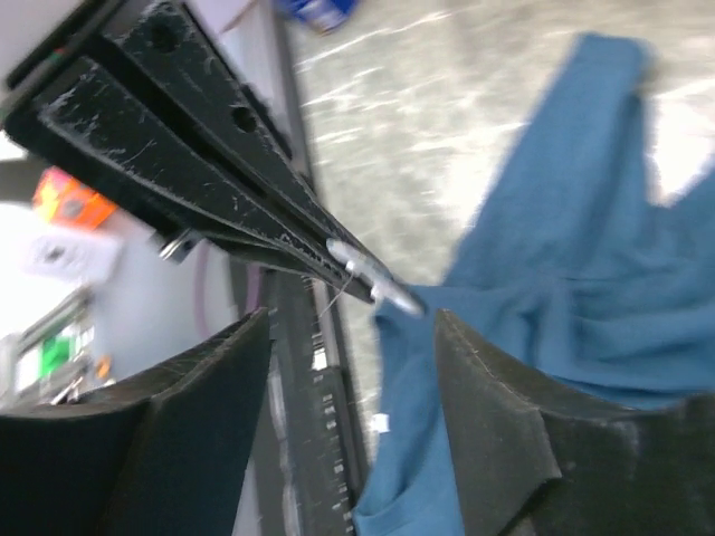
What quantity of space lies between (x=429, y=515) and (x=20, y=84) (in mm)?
347

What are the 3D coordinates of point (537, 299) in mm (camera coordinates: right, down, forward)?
(101, 20, 257)

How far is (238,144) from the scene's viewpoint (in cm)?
14.8

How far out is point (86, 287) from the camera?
76.7cm

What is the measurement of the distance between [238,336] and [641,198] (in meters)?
0.26

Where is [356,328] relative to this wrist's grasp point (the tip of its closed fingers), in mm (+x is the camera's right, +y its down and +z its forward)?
(-3, 40, 263)

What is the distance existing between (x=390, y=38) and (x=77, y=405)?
0.47 metres

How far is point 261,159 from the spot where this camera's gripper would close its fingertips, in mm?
63

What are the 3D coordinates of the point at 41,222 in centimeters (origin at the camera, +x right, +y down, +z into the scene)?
(-48.8, -6.5, 65.4)

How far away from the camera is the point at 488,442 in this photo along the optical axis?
0.258 ft

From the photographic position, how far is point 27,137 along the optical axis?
0.413 ft

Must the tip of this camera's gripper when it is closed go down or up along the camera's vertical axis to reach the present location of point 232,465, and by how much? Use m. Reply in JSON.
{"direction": "down", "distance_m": 0.030}

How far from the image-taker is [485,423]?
8.1 cm

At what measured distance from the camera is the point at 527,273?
319 millimetres

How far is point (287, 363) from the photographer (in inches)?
17.88

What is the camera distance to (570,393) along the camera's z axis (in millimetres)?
79

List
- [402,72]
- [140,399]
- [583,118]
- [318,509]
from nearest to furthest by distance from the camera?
[140,399] → [583,118] → [318,509] → [402,72]

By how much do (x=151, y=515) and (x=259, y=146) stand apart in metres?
0.12

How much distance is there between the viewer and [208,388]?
9.0 centimetres

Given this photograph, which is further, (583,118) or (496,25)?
(496,25)

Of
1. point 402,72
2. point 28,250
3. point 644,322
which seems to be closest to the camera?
point 644,322

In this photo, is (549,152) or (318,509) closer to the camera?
(549,152)

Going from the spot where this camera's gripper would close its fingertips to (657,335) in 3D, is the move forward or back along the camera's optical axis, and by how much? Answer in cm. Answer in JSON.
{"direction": "forward", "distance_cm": 8.4}

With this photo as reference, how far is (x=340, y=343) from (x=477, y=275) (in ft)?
0.51

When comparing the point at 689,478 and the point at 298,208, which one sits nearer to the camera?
the point at 689,478

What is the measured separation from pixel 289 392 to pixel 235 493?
13.68 inches

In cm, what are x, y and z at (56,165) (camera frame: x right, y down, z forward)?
(-9.7, -3.1, 13.6)
